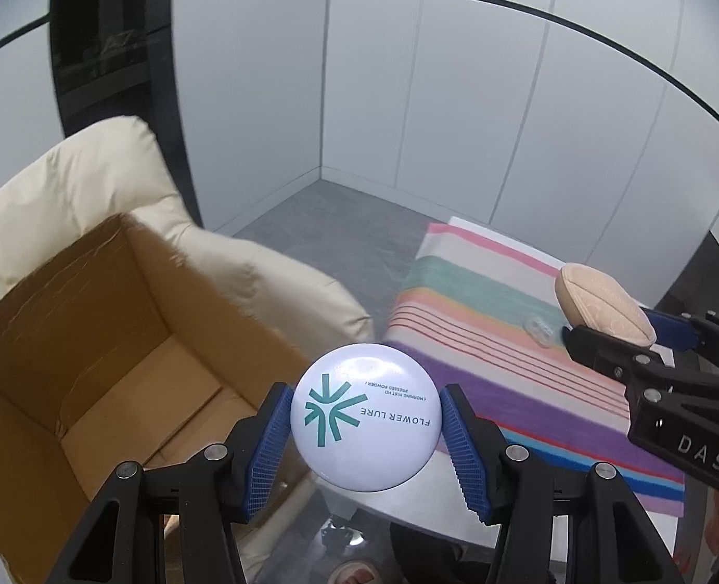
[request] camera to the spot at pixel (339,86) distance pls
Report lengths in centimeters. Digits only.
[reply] 123.6
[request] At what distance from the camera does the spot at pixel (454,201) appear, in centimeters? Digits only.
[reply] 132.9
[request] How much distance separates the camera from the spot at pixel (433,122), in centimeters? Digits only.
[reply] 114.7
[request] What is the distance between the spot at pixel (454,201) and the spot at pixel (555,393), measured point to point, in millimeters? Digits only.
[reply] 1124
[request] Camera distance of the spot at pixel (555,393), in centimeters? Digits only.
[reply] 35.3
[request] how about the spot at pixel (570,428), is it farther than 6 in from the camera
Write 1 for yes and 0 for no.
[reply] 1
